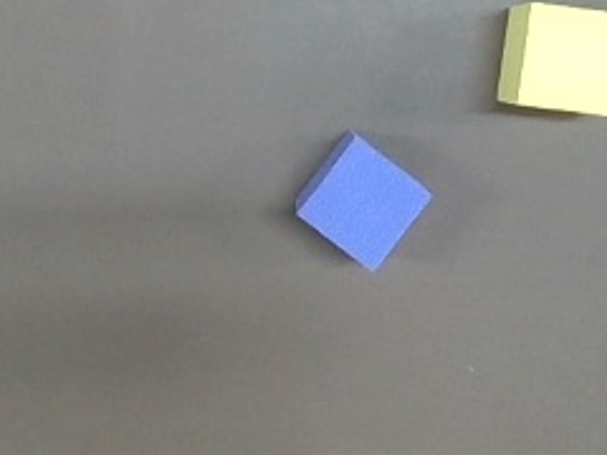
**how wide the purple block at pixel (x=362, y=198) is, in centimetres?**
6.3

